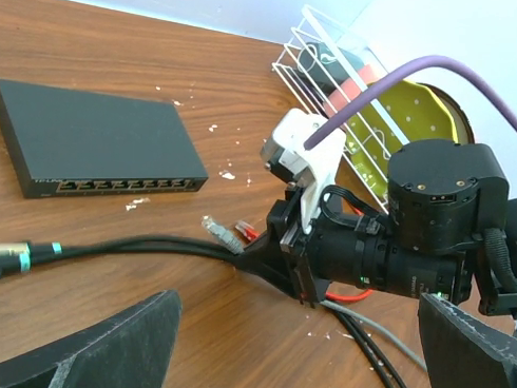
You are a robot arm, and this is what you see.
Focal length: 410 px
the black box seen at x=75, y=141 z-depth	34.0 cm
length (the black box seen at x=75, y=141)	15.9 cm
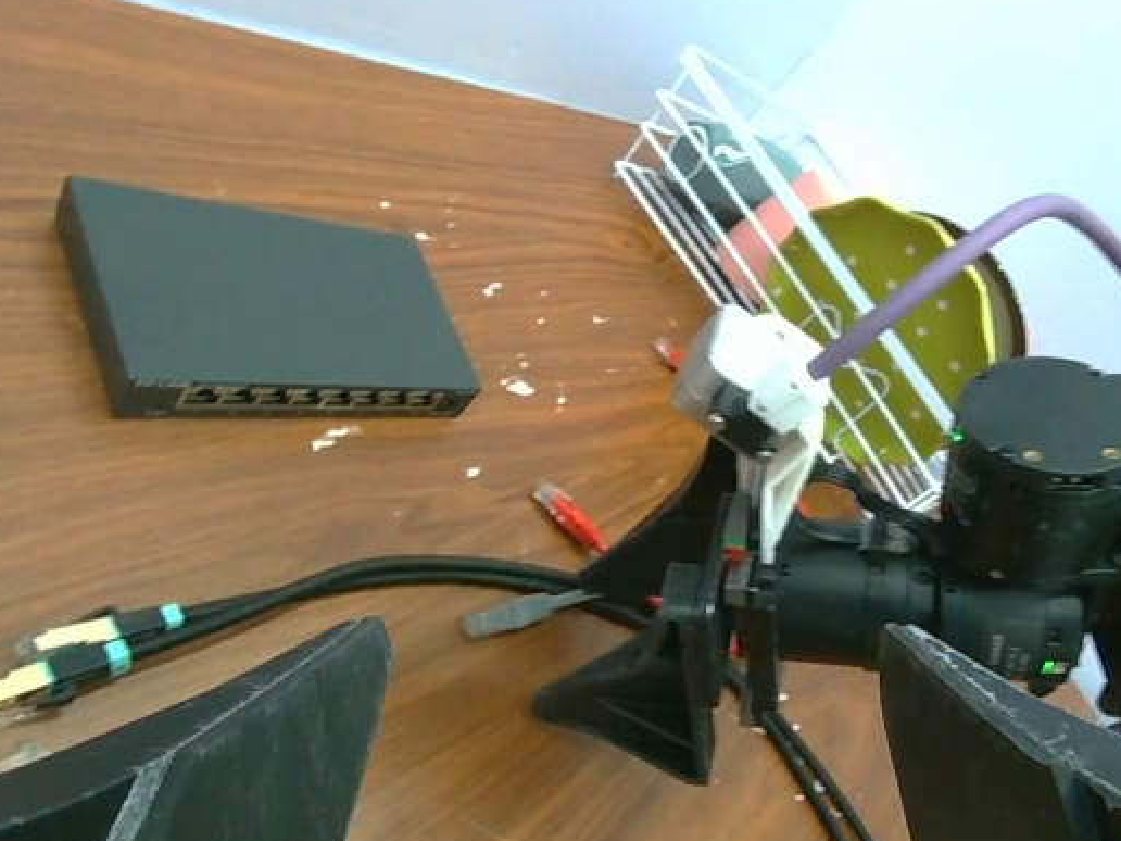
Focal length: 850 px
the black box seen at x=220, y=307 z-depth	34.5 cm
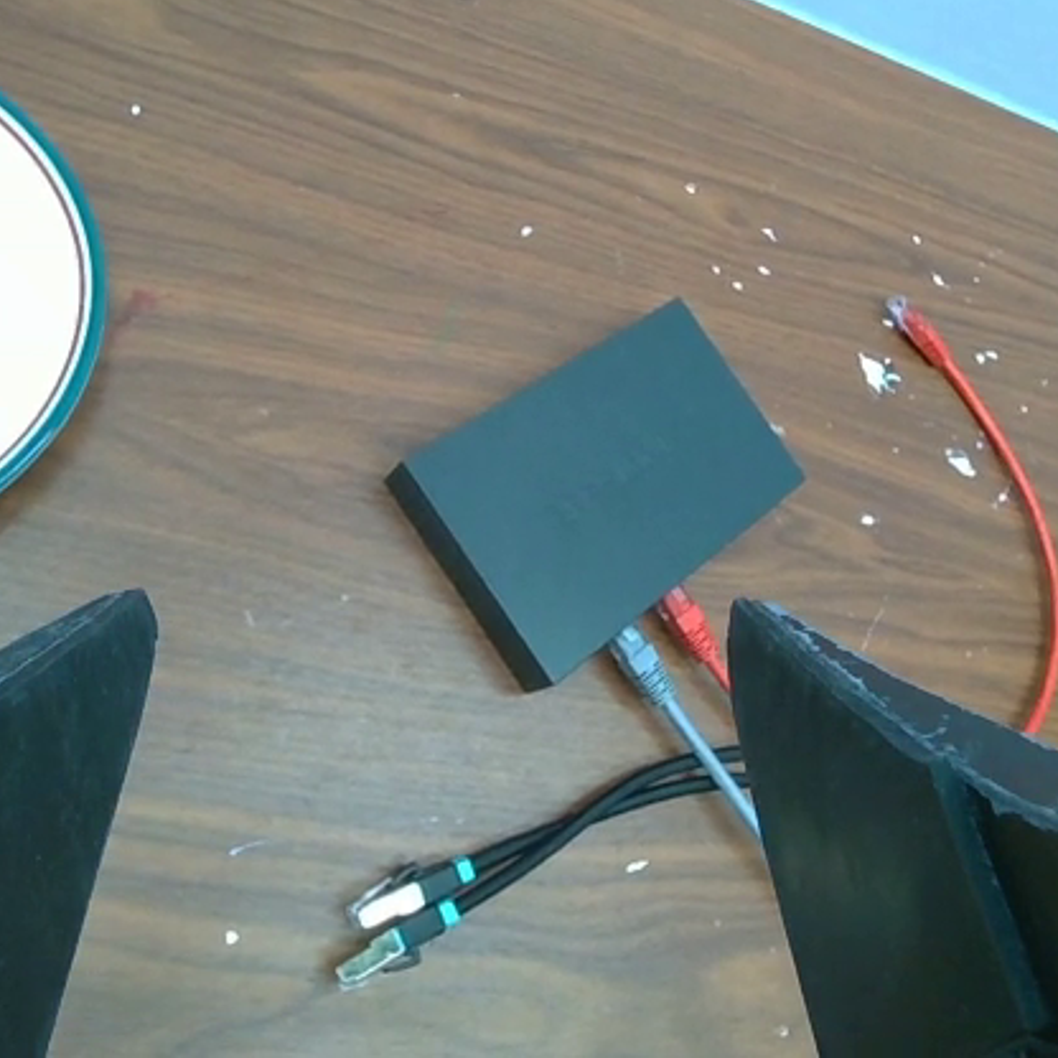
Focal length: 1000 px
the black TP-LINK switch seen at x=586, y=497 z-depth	39.2 cm
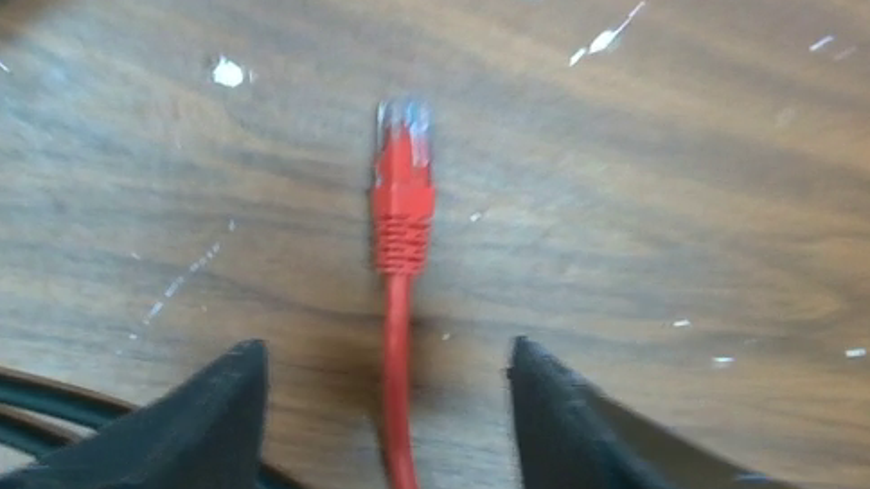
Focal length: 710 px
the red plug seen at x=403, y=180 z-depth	17.0 cm
